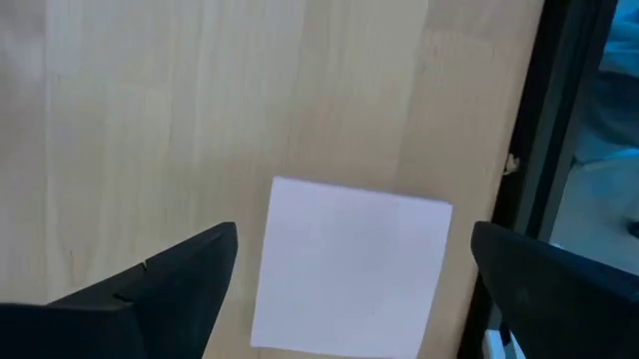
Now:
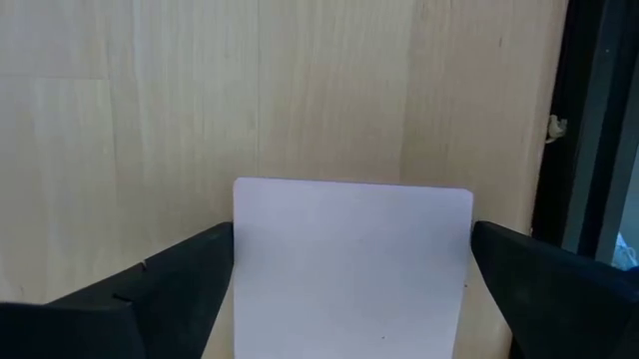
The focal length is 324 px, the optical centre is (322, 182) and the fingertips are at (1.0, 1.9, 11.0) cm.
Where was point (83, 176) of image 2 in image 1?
[139, 163]
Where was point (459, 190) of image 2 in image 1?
[443, 204]
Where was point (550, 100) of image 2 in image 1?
[509, 142]
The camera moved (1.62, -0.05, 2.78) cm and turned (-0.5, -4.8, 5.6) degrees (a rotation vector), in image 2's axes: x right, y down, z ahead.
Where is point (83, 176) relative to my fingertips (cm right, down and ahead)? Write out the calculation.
In image 1: (139, 163)
Lens distortion: small
With the camera's turn undone = (139, 163) rotated by (0.5, 4.8, -5.6) degrees = (172, 177)
Parallax in x = 172 - 83 = 89 px
Pixels from centre = 172 - 322 = -150 px
Depth = (focal length * move right - pixels from centre * move ahead) / parallax = (324 * 1.62 - (-150) * 2.78) / 89 = (524.88 - (-417)) / 89 = 941.88 / 89 = 10.6 cm
Right of the camera = (x - centre x) * depth / focal length = (83 - 322) * 10.6 / 324 = -7.8 cm
Down from the camera = (y - centre y) * depth / focal length = (176 - 182) * 10.6 / 324 = -0.2 cm
From the fingertips = (right, down, depth) - fingertips = (-7.8, -0.2, 10.6) - (1.0, 1.9, 11.0) = (-8.8, -2.1, -0.4) cm
Is that point where the fingertips would close? no
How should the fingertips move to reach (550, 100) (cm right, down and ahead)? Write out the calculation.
In image 1: (509, 142)
Lens distortion: small
With the camera's turn undone = (509, 142) rotated by (0.5, 4.8, -5.6) degrees = (542, 116)
Parallax in y = 116 - 100 = 16 px
Pixels from centre = 116 - 182 = -66 px
Depth = (focal length * move down - pixels from centre * move ahead) / parallax = (324 * (-0.05) - (-66) * 2.78) / 16 = (-16.2 - (-183.48)) / 16 = 167.28 / 16 = 10.5 cm
Right of the camera = (x - centre x) * depth / focal length = (550 - 322) * 10.5 / 324 = 7.4 cm
Down from the camera = (y - centre y) * depth / focal length = (100 - 182) * 10.5 / 324 = -2.7 cm
From the fingertips = (right, down, depth) - fingertips = (7.4, -2.7, 10.5) - (1.0, 1.9, 11.0) = (6.4, -4.6, -0.5) cm
Is that point where the fingertips would close? no
